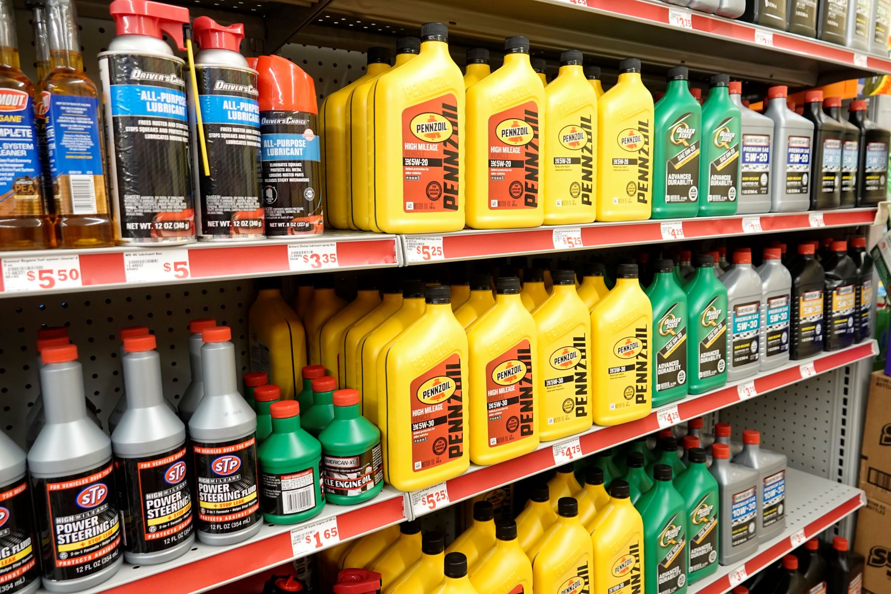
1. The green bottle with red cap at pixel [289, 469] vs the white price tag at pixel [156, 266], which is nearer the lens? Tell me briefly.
Looks like the white price tag.
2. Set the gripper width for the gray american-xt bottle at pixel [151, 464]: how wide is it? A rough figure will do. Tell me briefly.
I'd put it at 66 mm.
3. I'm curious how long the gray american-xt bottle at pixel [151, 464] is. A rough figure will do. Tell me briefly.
Around 215 mm long.
